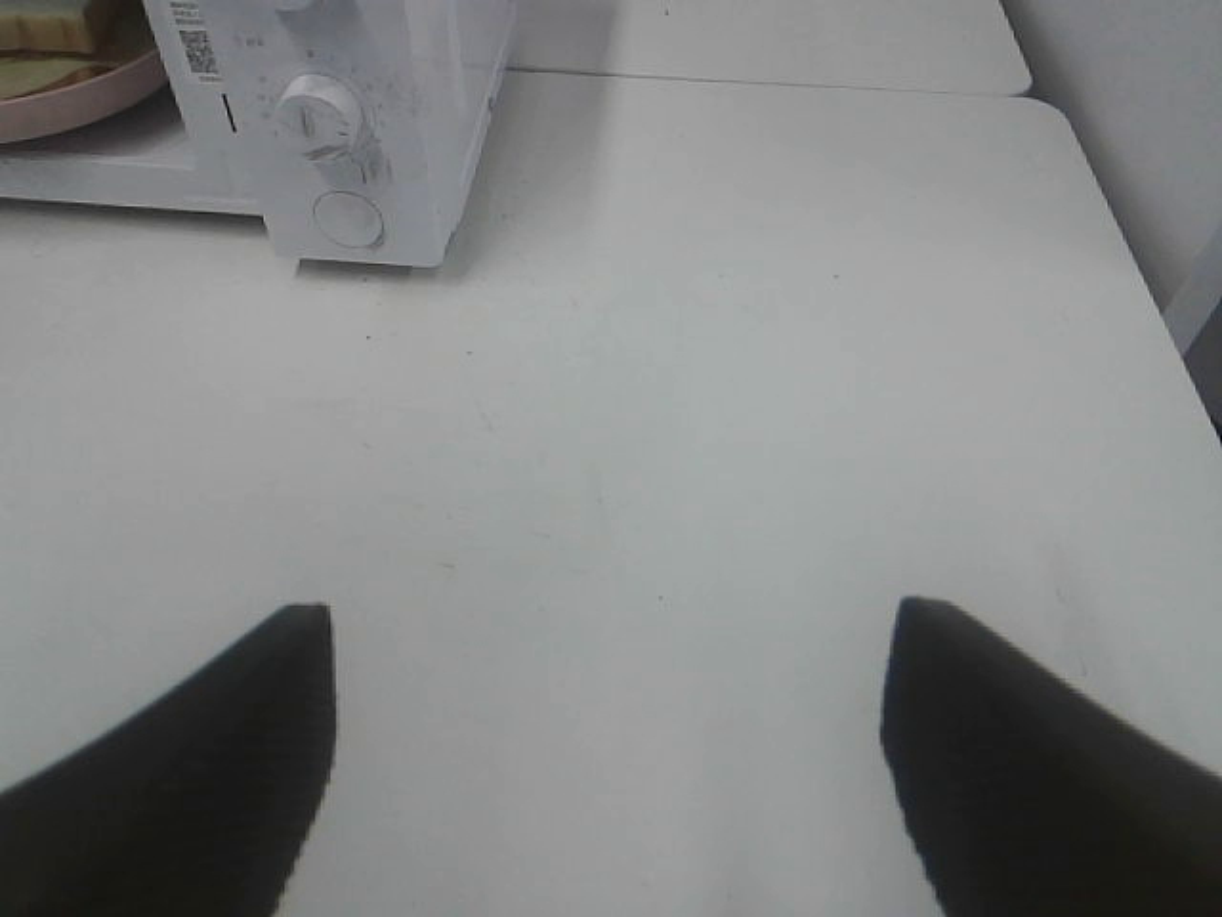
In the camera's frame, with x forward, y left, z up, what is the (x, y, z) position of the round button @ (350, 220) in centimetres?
50.4, 13.7, 10.6

